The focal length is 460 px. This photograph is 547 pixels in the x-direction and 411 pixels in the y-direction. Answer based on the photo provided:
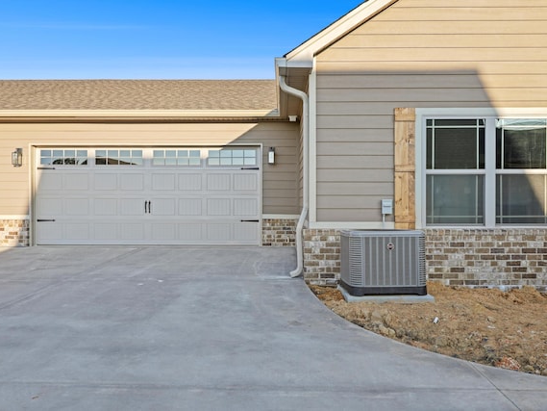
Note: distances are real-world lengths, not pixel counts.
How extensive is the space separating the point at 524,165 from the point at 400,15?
98.2 inches

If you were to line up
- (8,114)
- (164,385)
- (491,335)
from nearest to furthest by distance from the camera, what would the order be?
1. (164,385)
2. (491,335)
3. (8,114)

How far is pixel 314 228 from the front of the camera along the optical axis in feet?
19.5

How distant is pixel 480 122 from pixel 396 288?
2.52 metres

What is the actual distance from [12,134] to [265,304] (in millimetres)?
8341

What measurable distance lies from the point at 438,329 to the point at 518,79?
368 centimetres

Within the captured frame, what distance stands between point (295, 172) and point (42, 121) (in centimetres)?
575

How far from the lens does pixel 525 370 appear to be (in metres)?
3.09

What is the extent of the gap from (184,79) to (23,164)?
5.06 meters

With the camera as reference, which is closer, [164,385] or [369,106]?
[164,385]

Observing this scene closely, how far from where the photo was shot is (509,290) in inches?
231

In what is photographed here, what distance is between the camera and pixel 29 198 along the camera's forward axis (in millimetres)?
10264

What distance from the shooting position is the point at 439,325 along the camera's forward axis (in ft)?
13.6

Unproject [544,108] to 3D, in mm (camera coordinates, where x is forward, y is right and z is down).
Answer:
(5874, 3467, -1241)

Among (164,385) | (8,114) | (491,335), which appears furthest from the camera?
(8,114)

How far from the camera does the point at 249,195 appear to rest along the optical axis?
10.4m

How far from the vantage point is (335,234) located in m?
5.93

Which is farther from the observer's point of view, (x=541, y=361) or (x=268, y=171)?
(x=268, y=171)

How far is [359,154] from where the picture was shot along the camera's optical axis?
5.93 metres

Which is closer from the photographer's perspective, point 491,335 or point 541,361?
point 541,361

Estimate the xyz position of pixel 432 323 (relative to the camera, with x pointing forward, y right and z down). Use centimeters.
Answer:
(419, 145, 108)

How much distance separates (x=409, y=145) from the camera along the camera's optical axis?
5865mm

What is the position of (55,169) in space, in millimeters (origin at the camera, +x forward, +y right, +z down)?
(10375, -4945, -806)
